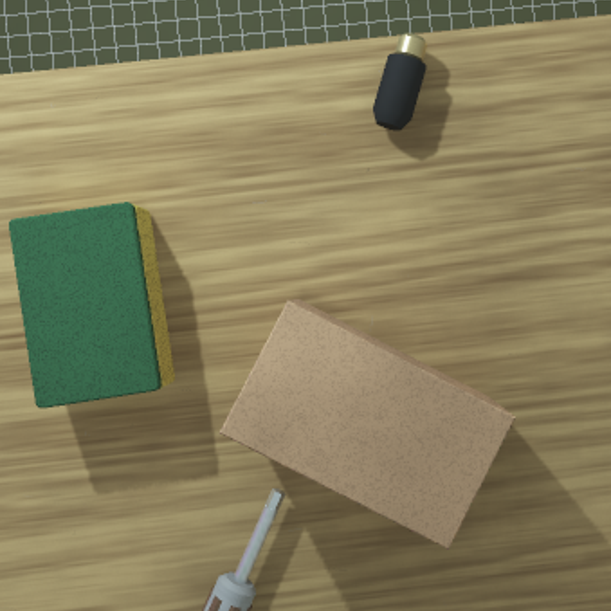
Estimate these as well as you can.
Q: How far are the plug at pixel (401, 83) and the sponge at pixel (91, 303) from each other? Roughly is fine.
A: 199 mm.
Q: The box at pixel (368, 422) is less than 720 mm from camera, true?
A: Yes.
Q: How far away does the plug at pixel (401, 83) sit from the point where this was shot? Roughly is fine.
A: 434 mm.
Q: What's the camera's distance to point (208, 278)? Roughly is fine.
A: 464 mm.
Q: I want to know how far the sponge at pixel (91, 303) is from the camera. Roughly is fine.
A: 429 mm.
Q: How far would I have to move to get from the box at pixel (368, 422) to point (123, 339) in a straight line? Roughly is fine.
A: 136 mm.
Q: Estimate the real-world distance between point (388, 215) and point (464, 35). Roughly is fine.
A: 111 mm.
